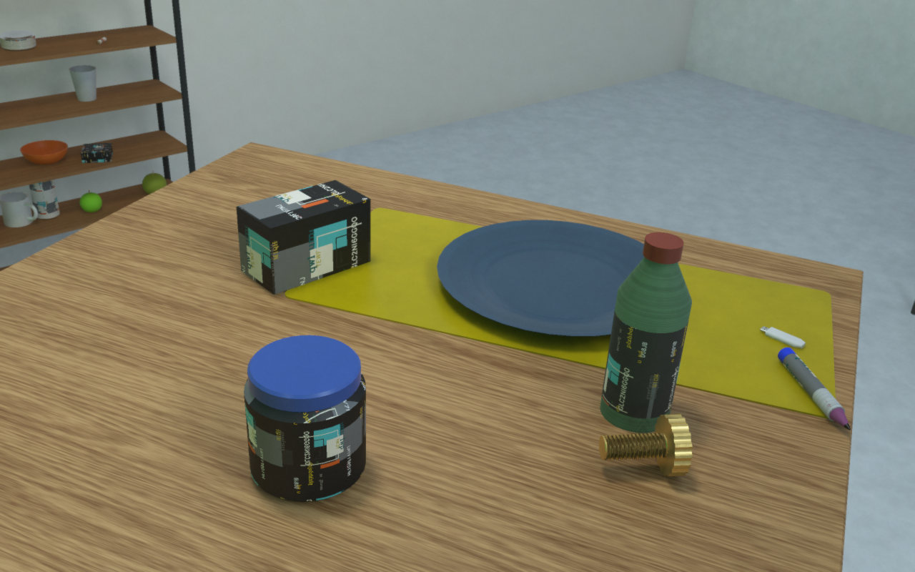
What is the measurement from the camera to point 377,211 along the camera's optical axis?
1122 millimetres

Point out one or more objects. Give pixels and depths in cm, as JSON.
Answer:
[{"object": "box", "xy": [304, 235], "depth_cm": 92.5}, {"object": "plate", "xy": [541, 274], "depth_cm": 98.7}]

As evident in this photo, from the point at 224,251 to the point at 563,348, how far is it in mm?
402

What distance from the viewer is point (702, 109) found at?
14.477ft

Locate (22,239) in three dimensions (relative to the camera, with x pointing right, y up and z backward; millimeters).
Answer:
(-1196, 127, -2493)

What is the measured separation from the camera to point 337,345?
67.8 centimetres

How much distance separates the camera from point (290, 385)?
630 millimetres

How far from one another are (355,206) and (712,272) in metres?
0.405

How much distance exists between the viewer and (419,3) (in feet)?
12.068

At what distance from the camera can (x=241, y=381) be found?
798 millimetres

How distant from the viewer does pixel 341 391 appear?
0.633m

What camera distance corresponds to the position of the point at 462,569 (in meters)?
0.618

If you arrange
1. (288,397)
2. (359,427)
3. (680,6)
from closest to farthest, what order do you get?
1. (288,397)
2. (359,427)
3. (680,6)

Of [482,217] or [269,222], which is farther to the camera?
[482,217]

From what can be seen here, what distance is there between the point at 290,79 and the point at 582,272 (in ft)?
8.721

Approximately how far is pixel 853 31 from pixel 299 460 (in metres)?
4.337

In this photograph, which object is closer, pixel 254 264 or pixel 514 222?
pixel 254 264

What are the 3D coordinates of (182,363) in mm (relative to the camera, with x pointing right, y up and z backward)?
(-248, -70, -817)
